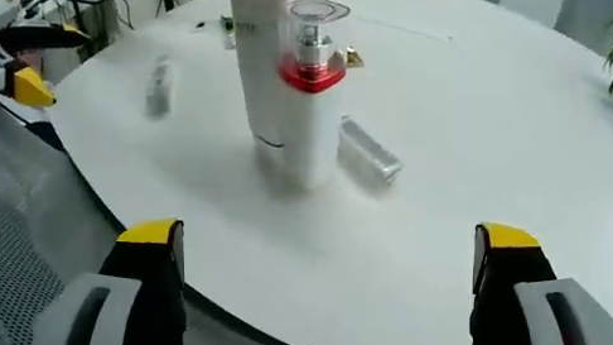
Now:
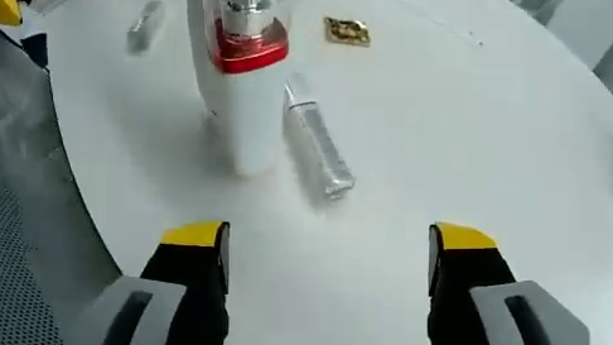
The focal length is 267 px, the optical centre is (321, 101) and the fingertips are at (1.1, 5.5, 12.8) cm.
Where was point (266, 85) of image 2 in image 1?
[333, 98]
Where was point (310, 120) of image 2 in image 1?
[349, 129]
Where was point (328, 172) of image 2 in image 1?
[377, 163]
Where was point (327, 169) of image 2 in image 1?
[376, 161]
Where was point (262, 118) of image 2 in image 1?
[329, 126]
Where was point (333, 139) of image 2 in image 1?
[372, 138]
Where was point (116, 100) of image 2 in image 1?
[156, 160]
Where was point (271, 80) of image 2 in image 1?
[336, 94]
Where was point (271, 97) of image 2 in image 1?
[335, 108]
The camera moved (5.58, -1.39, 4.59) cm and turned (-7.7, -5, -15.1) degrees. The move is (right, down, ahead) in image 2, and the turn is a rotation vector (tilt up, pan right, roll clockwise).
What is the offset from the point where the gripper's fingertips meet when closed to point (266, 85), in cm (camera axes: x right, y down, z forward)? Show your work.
In image 1: (333, 98)
Lens distortion: small
With the camera's turn undone = (333, 98) rotated by (7.7, 5, 15.1) degrees = (362, 68)
Disparity in x = 362 − 266 = 96 px
Pixels from centre = 362 − 321 = 41 px
Depth = (focal length × move right − pixels from centre × move ahead) ÷ disparity = (267 × 5.58 − 41 × 4.59) ÷ 96 = (1489.86 − 188.19) ÷ 96 = 1301.67 ÷ 96 = 13.6 cm
Right of the camera = (x − centre x) × depth ÷ focal length = (266 − 321) × 13.6 ÷ 267 = -2.8 cm
Down from the camera = (y − centre y) × depth ÷ focal length = (85 − 101) × 13.6 ÷ 267 = -0.8 cm
From the fingertips = (right, down, depth) − fingertips = (-2.8, -0.8, 13.6) − (1.1, 5.5, 12.8) = (-3.9, -6.3, 0.8) cm
If I closed now, would that point be between the fingertips? no
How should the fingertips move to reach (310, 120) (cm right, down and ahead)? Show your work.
In image 1: (349, 129)
Lens distortion: small
With the camera's turn undone = (349, 129) rotated by (7.7, 5, 15.1) degrees = (369, 103)
Disparity in x = 369 − 310 = 59 px
Pixels from centre = 369 − 321 = 48 px
Depth = (focal length × move right − pixels from centre × move ahead) ÷ disparity = (267 × 5.58 − 48 × 4.59) ÷ 59 = (1489.86 − 220.32) ÷ 59 = 1269.54 ÷ 59 = 21.5 cm
Right of the camera = (x − centre x) × depth ÷ focal length = (310 − 321) × 21.5 ÷ 267 = -0.9 cm
Down from the camera = (y − centre y) × depth ÷ focal length = (120 − 101) × 21.5 ÷ 267 = 1.5 cm
From the fingertips = (right, down, depth) − fingertips = (-0.9, 1.5, 21.5) − (1.1, 5.5, 12.8) = (-2.0, -4.0, 8.7) cm
If I closed now, would that point be between the fingertips? no
